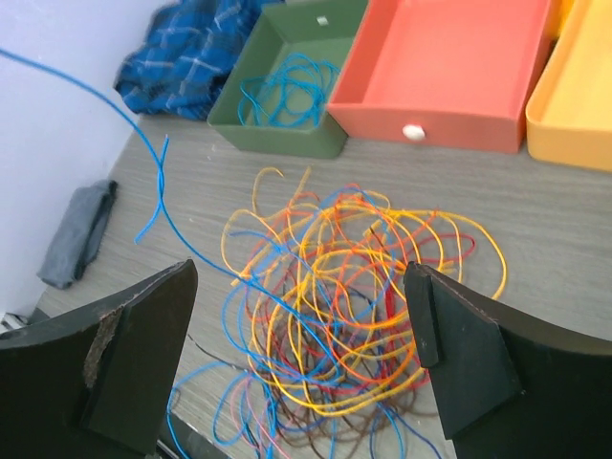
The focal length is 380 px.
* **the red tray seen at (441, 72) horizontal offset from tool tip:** 14.8 centimetres right.
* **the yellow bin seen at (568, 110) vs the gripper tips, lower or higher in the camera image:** Higher.
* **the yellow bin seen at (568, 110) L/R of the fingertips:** Right.
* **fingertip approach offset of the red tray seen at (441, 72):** 31.2 centimetres.
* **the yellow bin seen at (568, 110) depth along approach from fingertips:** 21.4 centimetres.
